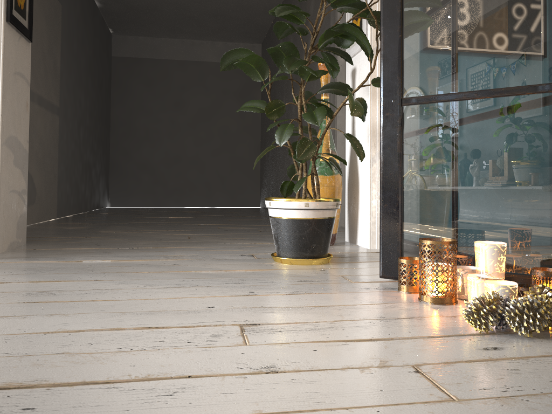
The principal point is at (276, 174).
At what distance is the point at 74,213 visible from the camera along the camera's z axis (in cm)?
577

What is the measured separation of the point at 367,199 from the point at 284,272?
98cm

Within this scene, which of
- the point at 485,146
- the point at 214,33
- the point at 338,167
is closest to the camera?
the point at 485,146

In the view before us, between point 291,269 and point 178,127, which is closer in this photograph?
point 291,269

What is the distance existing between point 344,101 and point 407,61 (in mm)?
449

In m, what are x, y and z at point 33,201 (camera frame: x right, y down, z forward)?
(-2.17, 0.24, 4.27)

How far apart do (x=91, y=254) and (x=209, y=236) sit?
107 centimetres

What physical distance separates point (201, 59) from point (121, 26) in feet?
4.81

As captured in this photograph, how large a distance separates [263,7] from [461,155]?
5.93 metres

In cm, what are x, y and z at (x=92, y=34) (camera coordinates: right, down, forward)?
(-257, -196, 668)

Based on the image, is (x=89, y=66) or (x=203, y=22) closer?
(x=89, y=66)

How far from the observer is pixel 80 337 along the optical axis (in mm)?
1069

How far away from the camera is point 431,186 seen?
5.50 feet

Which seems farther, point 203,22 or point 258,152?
point 258,152

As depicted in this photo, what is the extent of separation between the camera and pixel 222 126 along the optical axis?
862 centimetres

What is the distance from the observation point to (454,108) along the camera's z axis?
5.38ft

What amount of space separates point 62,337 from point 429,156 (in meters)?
1.27

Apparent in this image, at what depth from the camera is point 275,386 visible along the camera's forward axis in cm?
81

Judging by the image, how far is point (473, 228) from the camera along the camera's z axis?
5.23ft

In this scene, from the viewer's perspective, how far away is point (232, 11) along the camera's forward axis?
7174 mm

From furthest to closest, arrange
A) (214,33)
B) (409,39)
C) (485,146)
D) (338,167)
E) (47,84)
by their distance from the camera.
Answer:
(214,33), (47,84), (338,167), (409,39), (485,146)

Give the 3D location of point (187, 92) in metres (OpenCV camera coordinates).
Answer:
(-1.57, -1.46, 8.52)

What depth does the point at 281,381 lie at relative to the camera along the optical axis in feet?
2.74
